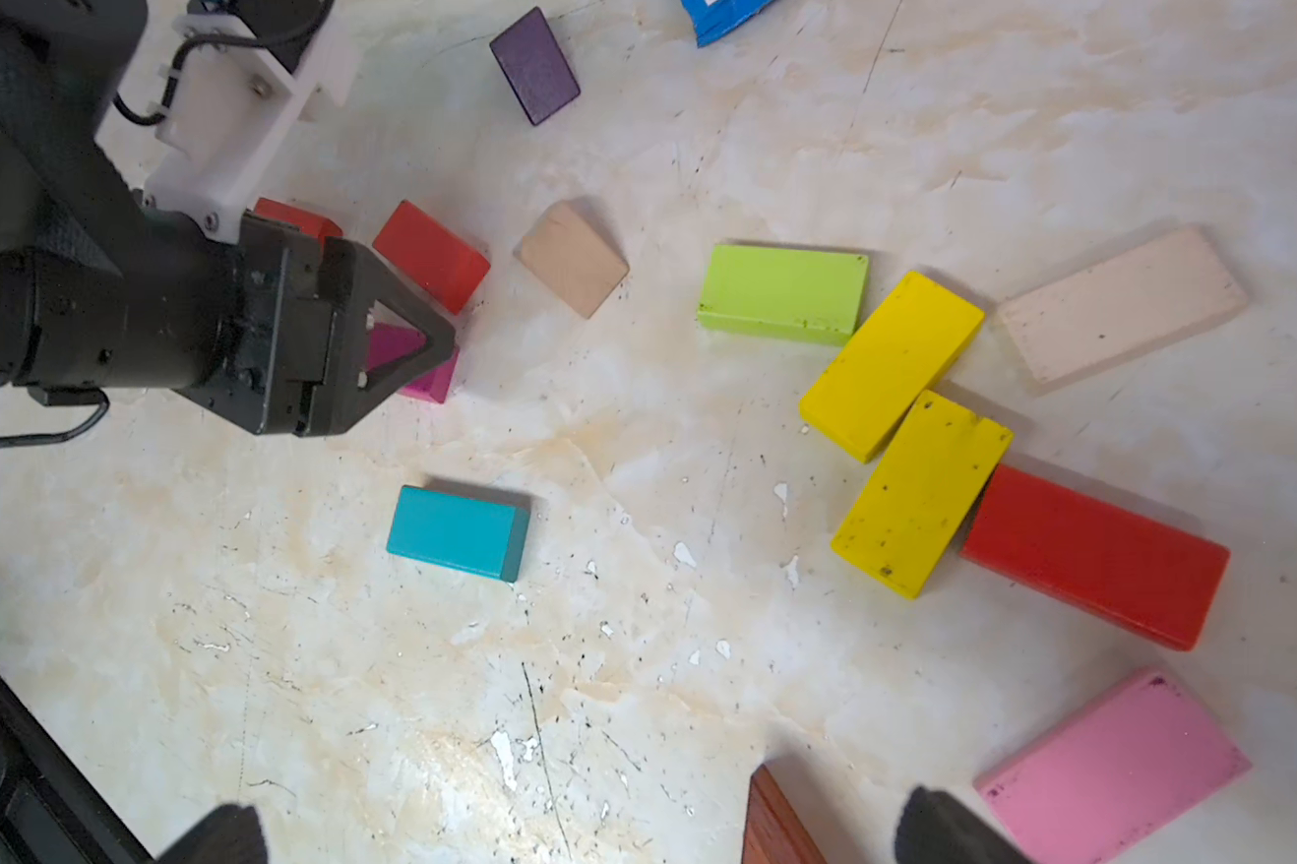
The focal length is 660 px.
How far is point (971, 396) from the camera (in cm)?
23.6
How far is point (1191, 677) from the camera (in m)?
0.196
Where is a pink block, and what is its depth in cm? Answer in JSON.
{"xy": [1109, 777], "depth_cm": 18.5}
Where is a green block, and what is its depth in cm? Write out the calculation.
Position in the image: (774, 293)
Endpoints: (706, 282), (861, 301)
Size in pixels = sqrt((861 - 706)**2 + (301 - 282)**2) = 156 px
True size ~ 5.9 cm
Depth = focal length * true size / size in pixels = 660 * 5.9 / 156 = 25.0 cm
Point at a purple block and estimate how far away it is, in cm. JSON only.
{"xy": [525, 47], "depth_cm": 32.6}
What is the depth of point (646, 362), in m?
0.287
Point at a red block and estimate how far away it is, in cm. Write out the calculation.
Position in the image: (1096, 556)
Endpoints: (1075, 606), (1114, 506)
Size in pixels = sqrt((1114 - 1075)**2 + (606 - 506)**2) = 107 px
True size ~ 3.1 cm
Depth = focal length * true size / size in pixels = 660 * 3.1 / 107 = 19.1 cm
